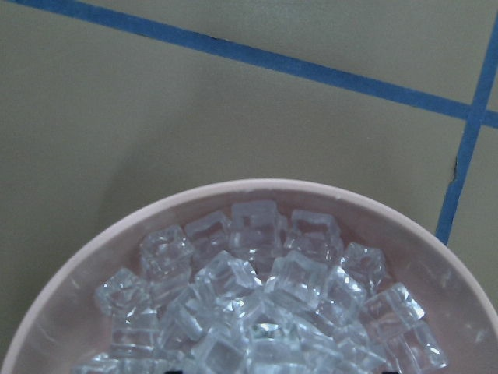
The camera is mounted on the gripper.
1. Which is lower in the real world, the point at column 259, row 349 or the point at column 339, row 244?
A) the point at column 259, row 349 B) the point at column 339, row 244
B) the point at column 339, row 244
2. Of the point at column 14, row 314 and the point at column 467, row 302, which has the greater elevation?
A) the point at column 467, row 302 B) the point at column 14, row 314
A) the point at column 467, row 302
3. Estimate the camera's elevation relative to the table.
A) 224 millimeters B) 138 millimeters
A) 224 millimeters
